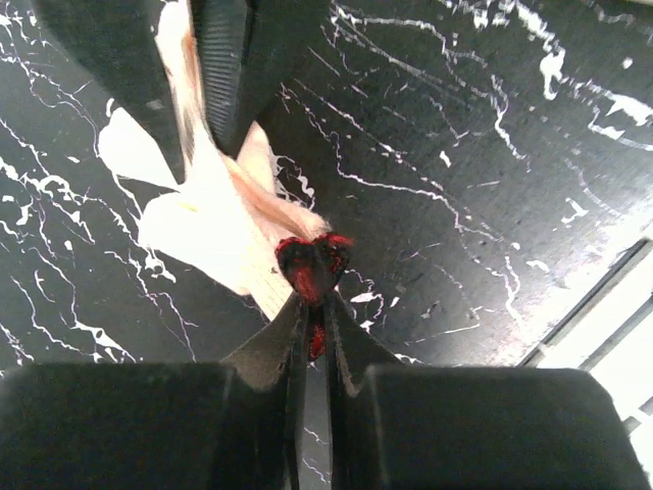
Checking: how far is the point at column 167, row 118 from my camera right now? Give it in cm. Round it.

~12 cm

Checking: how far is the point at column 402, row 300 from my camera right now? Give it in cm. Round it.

~21 cm

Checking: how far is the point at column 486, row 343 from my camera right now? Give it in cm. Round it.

~20 cm

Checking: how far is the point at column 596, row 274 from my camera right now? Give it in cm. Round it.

~18 cm

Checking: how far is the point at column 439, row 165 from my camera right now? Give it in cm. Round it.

~20 cm

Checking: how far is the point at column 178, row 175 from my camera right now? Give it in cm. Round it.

~14 cm

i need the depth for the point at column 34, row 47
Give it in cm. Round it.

~28 cm

